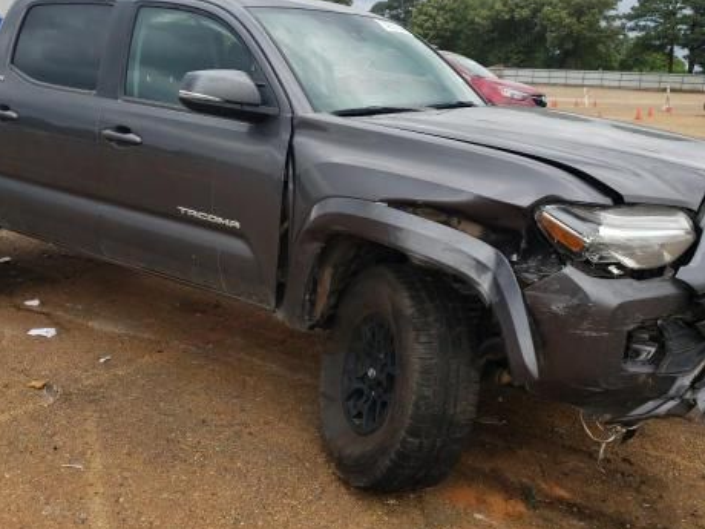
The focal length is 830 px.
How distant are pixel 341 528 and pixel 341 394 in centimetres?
56

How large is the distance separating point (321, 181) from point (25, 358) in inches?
82.6

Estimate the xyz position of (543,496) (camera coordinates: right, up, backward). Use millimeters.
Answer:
(733, -890, -3294)

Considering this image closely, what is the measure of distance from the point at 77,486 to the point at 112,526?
315mm

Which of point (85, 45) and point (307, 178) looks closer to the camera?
point (307, 178)

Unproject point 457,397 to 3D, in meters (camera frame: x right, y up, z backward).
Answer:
(0.36, -0.46, -2.90)

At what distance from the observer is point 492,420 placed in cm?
393

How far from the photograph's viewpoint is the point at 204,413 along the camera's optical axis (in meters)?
3.80

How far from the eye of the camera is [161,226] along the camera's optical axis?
375 centimetres

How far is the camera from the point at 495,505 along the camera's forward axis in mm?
3197

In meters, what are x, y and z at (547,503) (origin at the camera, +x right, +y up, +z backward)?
(0.74, -0.90, -3.24)

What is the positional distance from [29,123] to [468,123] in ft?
7.56

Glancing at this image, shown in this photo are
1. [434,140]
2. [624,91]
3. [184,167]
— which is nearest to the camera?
[434,140]

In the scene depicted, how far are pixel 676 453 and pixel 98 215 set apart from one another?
2.86 m

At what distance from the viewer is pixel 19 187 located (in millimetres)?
4332

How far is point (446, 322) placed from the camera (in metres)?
2.94

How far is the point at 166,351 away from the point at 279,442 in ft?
3.93

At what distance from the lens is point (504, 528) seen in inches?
120

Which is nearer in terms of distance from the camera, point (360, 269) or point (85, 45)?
point (360, 269)

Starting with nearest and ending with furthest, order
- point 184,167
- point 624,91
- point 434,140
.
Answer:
1. point 434,140
2. point 184,167
3. point 624,91

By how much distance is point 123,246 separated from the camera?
395cm

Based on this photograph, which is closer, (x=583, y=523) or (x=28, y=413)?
(x=583, y=523)

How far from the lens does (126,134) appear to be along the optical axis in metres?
3.79
